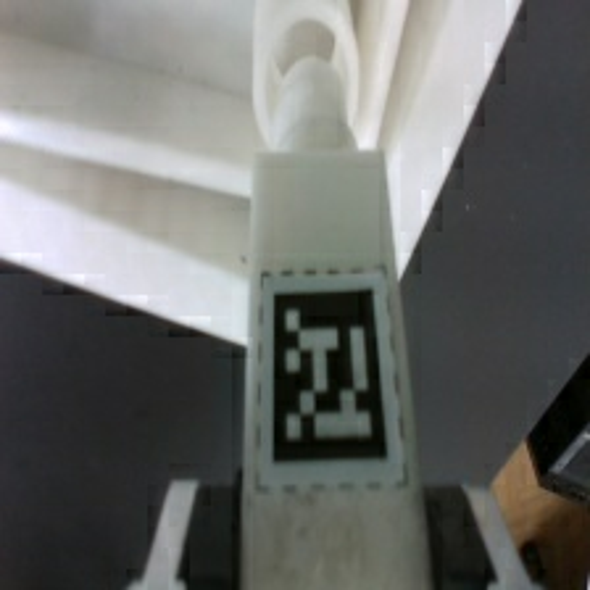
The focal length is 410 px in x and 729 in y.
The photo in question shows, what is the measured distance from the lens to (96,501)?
25.7 cm

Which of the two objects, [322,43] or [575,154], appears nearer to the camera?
[322,43]

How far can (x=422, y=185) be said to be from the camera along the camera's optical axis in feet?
0.479

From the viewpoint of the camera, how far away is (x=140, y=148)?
0.445 ft

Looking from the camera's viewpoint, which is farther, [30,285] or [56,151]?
[30,285]

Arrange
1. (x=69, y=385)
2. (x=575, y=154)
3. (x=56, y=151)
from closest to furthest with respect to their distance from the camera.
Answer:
(x=56, y=151)
(x=575, y=154)
(x=69, y=385)

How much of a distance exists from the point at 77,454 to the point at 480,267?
0.738 ft

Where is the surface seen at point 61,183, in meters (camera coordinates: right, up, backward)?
(-0.081, 0.021, -0.143)

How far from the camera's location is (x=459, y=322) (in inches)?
8.63

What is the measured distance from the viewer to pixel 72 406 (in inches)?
8.70

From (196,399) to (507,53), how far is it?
17.3cm

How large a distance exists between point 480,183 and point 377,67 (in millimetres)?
79

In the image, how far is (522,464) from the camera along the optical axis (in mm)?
1360

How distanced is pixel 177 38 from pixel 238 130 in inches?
1.08

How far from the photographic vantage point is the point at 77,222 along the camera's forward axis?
5.58 inches

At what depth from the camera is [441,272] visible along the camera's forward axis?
204mm

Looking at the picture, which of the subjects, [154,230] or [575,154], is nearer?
[154,230]

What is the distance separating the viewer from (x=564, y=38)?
0.161m

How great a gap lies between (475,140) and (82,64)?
0.152 metres

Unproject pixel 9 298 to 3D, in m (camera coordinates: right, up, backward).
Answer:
(-0.131, -0.002, -0.188)

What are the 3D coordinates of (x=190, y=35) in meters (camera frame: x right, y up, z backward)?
(-0.038, 0.050, -0.147)

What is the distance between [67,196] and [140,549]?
0.185 m

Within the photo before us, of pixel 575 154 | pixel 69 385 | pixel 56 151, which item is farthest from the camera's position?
pixel 69 385
